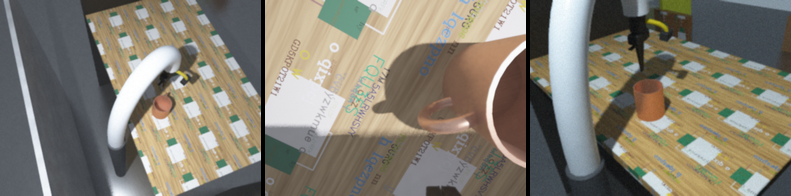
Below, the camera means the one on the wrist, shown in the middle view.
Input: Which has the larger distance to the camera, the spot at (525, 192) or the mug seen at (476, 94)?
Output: The spot at (525, 192) is farther.
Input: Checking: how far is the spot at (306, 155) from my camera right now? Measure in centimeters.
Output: The depth is 21.5cm.
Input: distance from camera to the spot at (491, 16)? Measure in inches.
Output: 7.6in.
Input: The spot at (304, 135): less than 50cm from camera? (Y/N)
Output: Y
